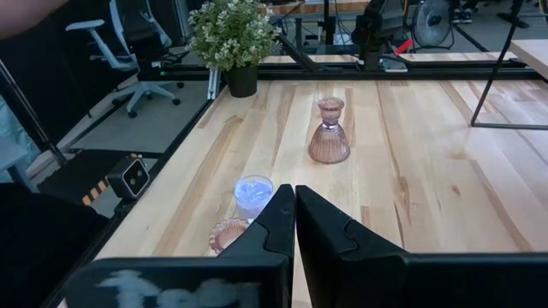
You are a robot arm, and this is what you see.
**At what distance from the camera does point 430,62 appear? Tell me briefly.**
Roughly 693 millimetres.

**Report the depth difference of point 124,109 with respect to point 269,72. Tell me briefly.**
Roughly 1819 millimetres farther from the camera.

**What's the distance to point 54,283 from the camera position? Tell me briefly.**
I'd say 327 millimetres.

